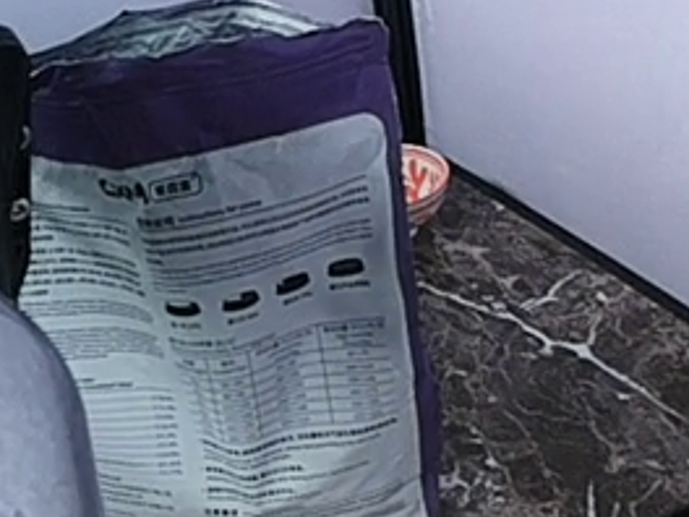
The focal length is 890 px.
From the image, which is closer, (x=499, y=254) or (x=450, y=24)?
(x=499, y=254)

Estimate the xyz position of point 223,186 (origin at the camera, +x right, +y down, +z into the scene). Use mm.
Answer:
(-55, -32, 402)

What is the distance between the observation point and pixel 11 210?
183mm

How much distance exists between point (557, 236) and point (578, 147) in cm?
9.5

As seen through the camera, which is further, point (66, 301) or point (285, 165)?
point (66, 301)

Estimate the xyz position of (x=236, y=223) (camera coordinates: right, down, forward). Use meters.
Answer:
(-0.050, -0.016, 0.409)

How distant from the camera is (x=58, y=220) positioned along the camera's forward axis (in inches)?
17.15

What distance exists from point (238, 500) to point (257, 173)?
0.186m

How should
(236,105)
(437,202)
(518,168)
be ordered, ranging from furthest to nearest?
(518,168) → (437,202) → (236,105)

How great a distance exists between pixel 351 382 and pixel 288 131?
13.3 cm

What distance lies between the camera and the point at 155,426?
0.469 meters

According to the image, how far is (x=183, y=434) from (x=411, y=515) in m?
0.147

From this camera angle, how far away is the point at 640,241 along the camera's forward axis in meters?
0.737

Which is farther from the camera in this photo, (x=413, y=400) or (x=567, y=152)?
(x=567, y=152)

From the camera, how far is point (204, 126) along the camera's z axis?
390 mm

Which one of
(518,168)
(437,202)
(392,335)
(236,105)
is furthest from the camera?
(518,168)

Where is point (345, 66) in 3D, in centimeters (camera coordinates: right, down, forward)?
(0.2, -8.6, 39.9)

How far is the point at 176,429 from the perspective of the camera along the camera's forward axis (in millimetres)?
469

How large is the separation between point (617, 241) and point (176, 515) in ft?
1.499

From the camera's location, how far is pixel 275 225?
1.360 ft

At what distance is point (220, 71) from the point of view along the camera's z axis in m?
0.382

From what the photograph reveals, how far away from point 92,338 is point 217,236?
0.332ft

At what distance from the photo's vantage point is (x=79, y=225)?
1.411 feet
